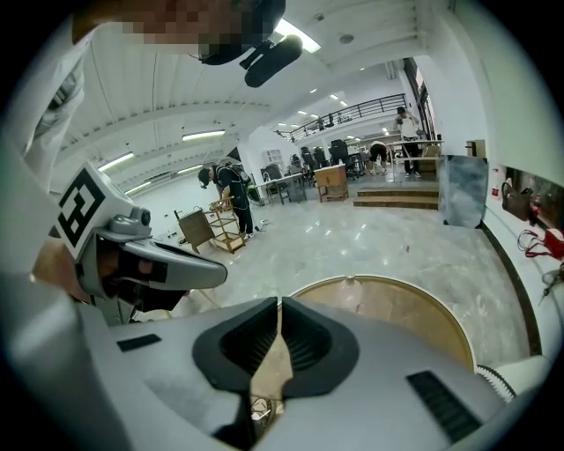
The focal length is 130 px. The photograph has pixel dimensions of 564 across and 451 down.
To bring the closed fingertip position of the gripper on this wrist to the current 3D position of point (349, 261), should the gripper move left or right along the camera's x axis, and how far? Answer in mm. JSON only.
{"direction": "right", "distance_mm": 611}

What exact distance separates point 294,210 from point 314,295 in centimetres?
273.6

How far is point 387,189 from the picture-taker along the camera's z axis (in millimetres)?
2004

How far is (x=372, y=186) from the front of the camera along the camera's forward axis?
7.636 ft

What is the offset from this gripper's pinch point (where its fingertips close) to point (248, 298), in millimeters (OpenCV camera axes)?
(-284, 528, 946)

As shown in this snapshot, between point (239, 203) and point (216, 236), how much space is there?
78.1 cm

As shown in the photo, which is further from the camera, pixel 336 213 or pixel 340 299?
pixel 336 213

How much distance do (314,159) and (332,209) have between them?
6.467ft

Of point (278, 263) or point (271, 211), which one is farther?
point (271, 211)

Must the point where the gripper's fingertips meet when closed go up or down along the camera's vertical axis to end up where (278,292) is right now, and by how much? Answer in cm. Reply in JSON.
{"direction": "down", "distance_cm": 45.7}

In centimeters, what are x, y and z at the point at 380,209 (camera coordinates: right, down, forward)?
(157.3, -34.1, 184.2)

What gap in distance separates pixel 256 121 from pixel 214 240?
144.49 inches

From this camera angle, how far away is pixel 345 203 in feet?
8.355

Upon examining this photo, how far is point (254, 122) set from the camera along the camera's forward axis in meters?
3.427

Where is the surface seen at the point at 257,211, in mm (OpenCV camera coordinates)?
(-745, -568, 4009)

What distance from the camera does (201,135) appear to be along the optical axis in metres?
2.618

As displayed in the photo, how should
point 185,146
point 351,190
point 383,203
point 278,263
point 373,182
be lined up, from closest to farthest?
point 278,263, point 383,203, point 373,182, point 351,190, point 185,146

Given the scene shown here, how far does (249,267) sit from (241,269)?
9.8 cm

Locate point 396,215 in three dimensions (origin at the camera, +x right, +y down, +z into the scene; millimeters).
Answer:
(1597, -212, 1527)

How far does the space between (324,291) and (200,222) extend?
89.39 inches

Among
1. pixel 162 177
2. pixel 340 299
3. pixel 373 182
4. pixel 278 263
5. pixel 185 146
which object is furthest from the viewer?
pixel 162 177

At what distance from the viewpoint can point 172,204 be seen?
4.402 metres

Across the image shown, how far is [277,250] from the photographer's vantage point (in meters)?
1.638

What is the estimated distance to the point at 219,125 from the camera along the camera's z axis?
2.997 m

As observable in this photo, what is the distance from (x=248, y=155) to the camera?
14.239 ft

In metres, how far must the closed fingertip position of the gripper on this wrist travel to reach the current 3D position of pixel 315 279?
1.039

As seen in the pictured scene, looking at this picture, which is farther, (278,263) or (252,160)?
(252,160)
